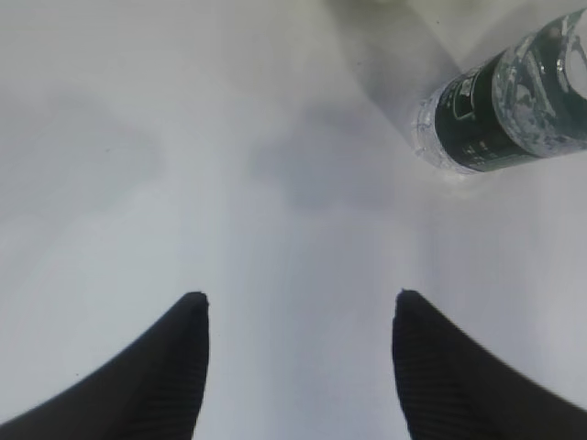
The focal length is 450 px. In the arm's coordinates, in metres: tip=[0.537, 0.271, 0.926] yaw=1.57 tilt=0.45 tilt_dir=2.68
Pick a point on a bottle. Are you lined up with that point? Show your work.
Bottle: at (515, 110)
Where the gripper would land: (247, 268)
Offset right in the picture ≈ 0.101 m
Offset up in the picture ≈ 0.075 m
Picture right, in the arm's axes = (cos(yaw), sin(yaw)) = (cos(1.57), sin(1.57)) = (0.001, 1.000)
Picture up, in the arm's axes = (-sin(yaw), cos(yaw)) = (-1.000, 0.001)
Move = offset right × picture right + offset up × picture up = 0.101 × (0.001, 1.000) + 0.075 × (-1.000, 0.001) = (-0.075, 0.101) m
New position = tip + move = (0.537, 0.271) + (-0.075, 0.101) = (0.462, 0.372) m
Length of the move = √((-0.075)² + 0.101²) = 0.126 m
Lined up (within 0.02 m)? 0.126 ≥ 0.02, so no
